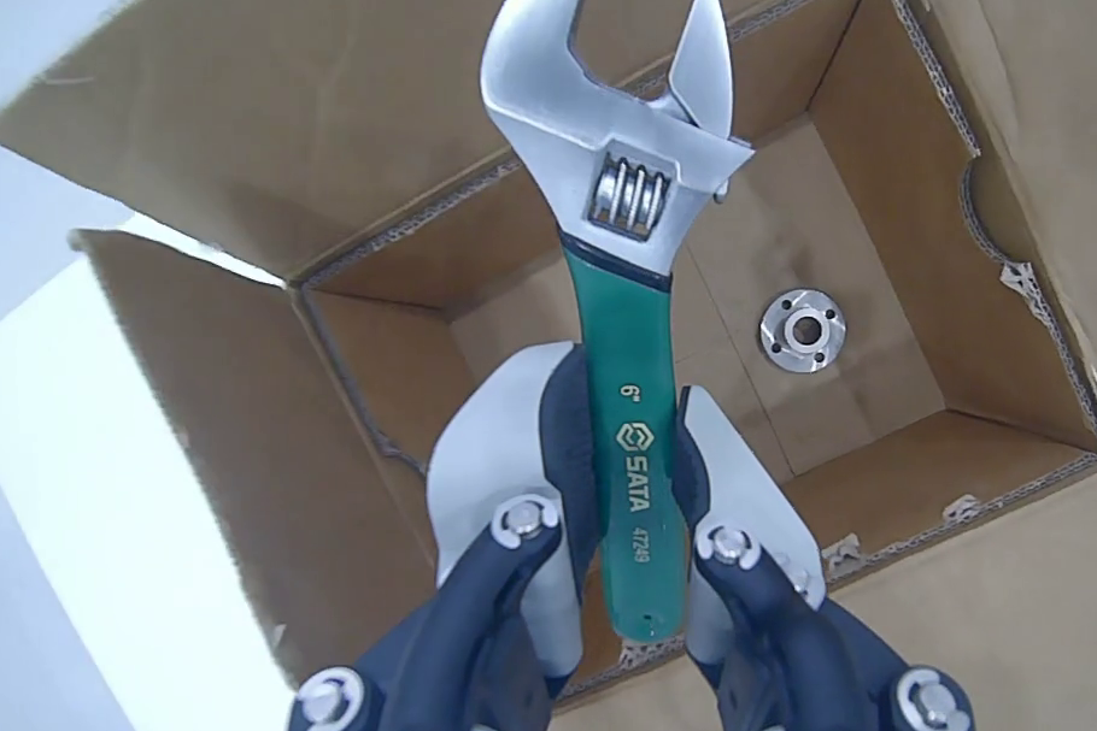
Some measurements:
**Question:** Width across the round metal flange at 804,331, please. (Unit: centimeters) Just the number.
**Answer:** 5.8

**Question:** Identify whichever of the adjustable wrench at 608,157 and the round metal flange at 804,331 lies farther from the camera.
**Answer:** round metal flange

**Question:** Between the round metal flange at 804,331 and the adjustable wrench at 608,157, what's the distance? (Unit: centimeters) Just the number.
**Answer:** 32.3

